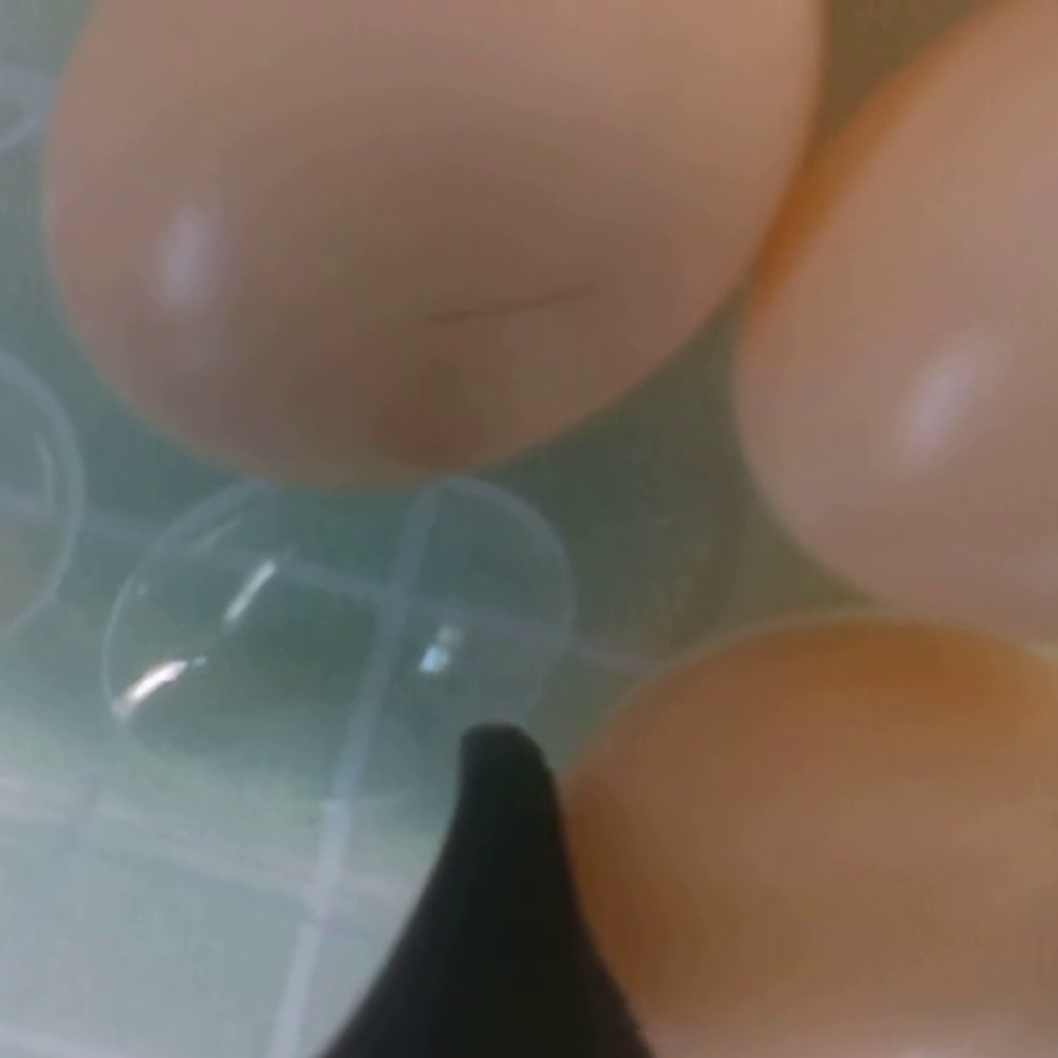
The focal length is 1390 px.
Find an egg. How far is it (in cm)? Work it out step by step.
Location: (371, 242)
Opposite edges: (51, 242), (757, 242)
Span in pixels = 757 - 51 = 706 px
True span ~ 4.6 cm
Depth = focal length * true span / span in pixels = 1390 * 4.6 / 706 = 9.1 cm
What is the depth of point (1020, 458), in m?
0.084
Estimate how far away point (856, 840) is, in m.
0.107
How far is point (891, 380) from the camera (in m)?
0.085
